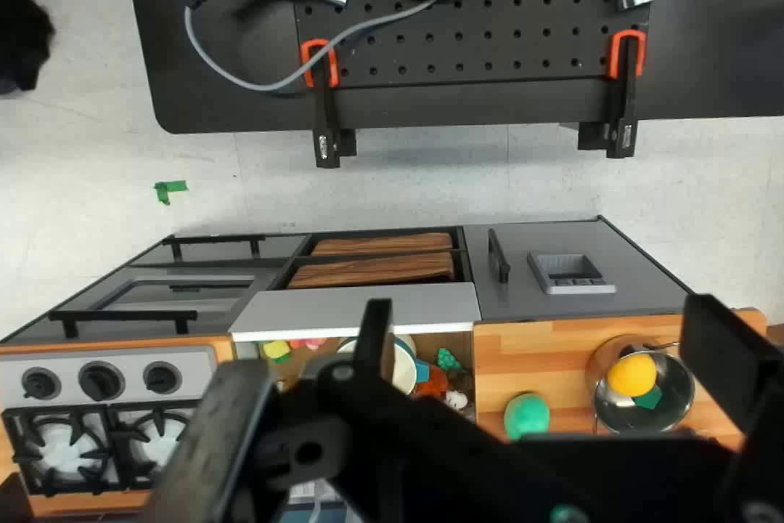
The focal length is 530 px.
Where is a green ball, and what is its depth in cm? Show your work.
Position in the image: (526, 418)
Opposite edges: (504, 420), (549, 409)
Size in pixels = sqrt((549 - 504)^2 + (420 - 409)^2) = 46 px
True size ≈ 6.4 cm
Distance from the camera = focal length * true size / size in pixels = 530 * 6.4 / 46 = 73.7 cm
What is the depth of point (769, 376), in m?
0.129
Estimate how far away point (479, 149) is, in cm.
122.1
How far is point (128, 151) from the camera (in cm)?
120.6
